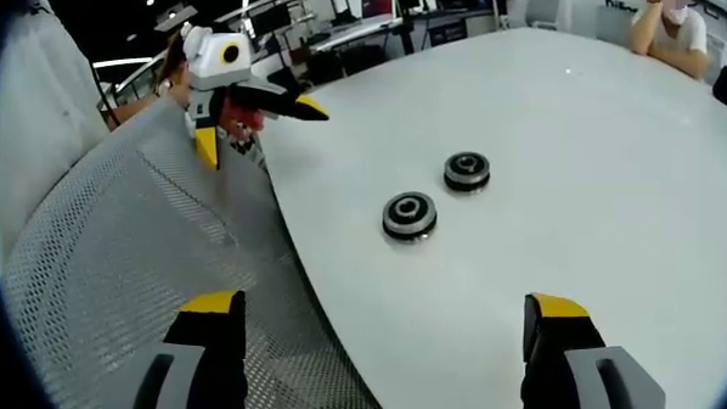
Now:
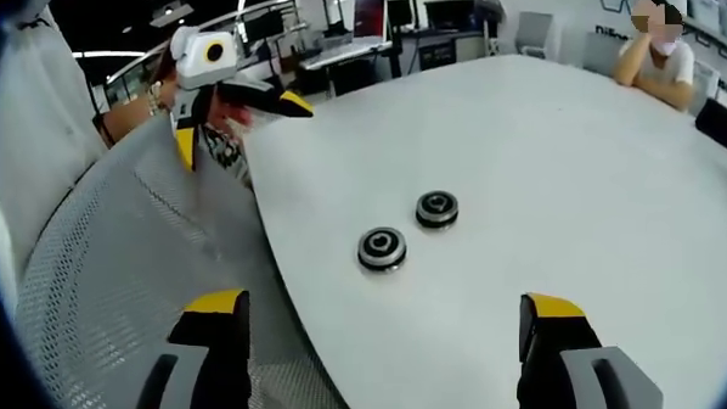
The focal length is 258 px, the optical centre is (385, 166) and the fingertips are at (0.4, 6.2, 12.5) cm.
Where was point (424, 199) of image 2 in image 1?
[453, 160]
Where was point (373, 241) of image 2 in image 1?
[400, 207]
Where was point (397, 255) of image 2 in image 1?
[426, 221]
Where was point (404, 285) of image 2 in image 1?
[434, 255]
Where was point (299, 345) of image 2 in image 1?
[321, 333]
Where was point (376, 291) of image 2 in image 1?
[404, 263]
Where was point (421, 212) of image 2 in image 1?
[450, 174]
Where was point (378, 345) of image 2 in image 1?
[409, 326]
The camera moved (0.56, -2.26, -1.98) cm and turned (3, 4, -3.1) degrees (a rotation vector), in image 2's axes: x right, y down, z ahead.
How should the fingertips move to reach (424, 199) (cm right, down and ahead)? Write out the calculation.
Same point in image 1: (453, 160)
Lens distortion: small
With the camera's turn undone = (453, 160) rotated by (-3, -4, 3.1) degrees = (434, 177)
Parallax in y = 177 - 199 = -22 px
Pixels from centre = 177 - 166 = 11 px
Depth = (focal length · move down - pixels from centre · move ahead) / parallax = (258 · (-2.26) - 11 · (-1.98)) / (-22) = (-583.08 - (-21.78)) / (-22) = -561.3 / (-22) = 25.5 cm
Right of the camera = (x - centre x) · depth / focal length = (424 - 385) · 25.5 / 258 = 3.9 cm
Down from the camera = (y - centre y) · depth / focal length = (199 - 166) · 25.5 / 258 = 3.3 cm
From the fingertips = (right, down, depth) - fingertips = (3.9, 3.3, 25.5) - (0.4, 6.2, 12.5) = (3.5, -2.9, 13.0) cm
Between the fingers? no
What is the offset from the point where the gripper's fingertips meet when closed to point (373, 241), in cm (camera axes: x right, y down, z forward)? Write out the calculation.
Same point in image 1: (400, 207)
Lens distortion: too large to triangulate
Depth ≈ 22.2 cm
Right of the camera ≈ -1.1 cm
Down from the camera ≈ 6.6 cm
From the fingertips = (right, down, depth) - fingertips = (-1.1, 6.6, 22.2) - (0.4, 6.2, 12.5) = (-1.5, 0.4, 9.7) cm
Between the fingers? no
